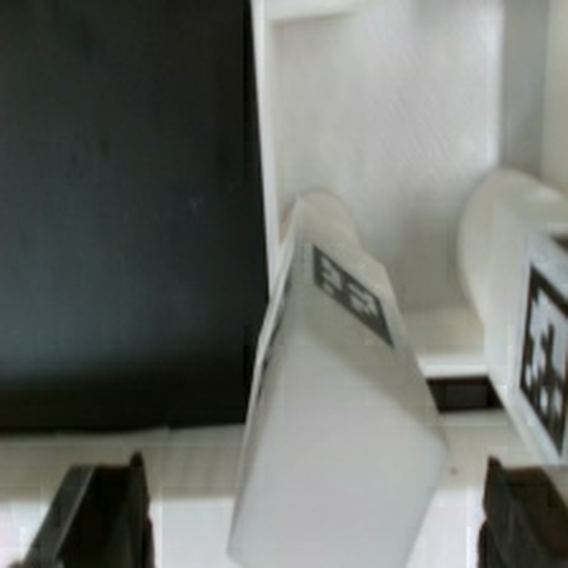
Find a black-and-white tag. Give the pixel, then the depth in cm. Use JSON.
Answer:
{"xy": [353, 295], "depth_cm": 10.2}

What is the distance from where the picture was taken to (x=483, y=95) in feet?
0.47

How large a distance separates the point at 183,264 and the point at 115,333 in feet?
0.11

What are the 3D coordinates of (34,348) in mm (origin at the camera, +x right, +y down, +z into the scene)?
(-108, 17, 171)

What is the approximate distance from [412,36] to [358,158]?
29 millimetres

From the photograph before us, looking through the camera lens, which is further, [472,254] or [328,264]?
[472,254]

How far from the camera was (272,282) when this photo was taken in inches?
5.13

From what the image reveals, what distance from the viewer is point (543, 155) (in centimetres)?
14.1

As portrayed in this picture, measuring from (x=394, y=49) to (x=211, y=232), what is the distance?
0.256 ft

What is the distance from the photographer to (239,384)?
0.17 meters

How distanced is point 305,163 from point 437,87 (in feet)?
0.16

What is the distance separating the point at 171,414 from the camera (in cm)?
17.3

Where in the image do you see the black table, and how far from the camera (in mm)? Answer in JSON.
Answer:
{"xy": [128, 204], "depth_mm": 158}

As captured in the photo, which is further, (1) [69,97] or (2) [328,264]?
(1) [69,97]

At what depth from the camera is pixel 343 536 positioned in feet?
0.25

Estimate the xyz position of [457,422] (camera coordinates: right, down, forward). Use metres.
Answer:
(0.064, 0.030, 0.152)

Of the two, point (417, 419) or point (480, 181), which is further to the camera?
point (480, 181)

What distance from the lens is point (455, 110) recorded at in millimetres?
143

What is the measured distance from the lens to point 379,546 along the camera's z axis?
0.245 ft
